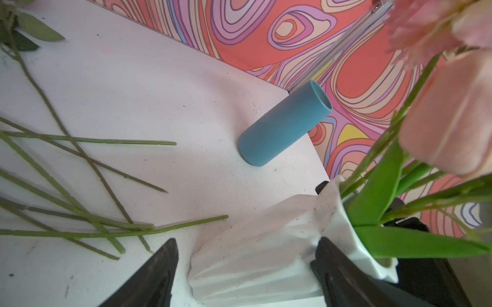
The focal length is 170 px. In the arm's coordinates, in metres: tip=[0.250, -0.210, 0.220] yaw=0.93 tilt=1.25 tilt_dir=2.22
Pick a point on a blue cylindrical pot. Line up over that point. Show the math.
Blue cylindrical pot: pixel (299, 112)
Going straight down, the gripper lands at: (146, 276)
Gap right in the image ≈ 0.147 m
Gap up in the image ≈ 0.238 m
Image right, in the arm's axes = (cos(yaw), sin(yaw)) = (cos(0.93), sin(0.93)) = (0.598, 0.802)
Image up, in the arm's axes = (-sin(yaw), cos(yaw)) = (-0.802, 0.598)
Move = gap right × image right + gap up × image up = 0.147 × (0.598, 0.802) + 0.238 × (-0.802, 0.598) = (-0.103, 0.260) m
Target = tip + move = (0.250, -0.210) + (-0.103, 0.260) = (0.147, 0.050) m
Length of the move = √((-0.103)² + 0.260²) = 0.280 m
Lined up to begin with (within 0.02 m)? 0.280 ≥ 0.02, so no
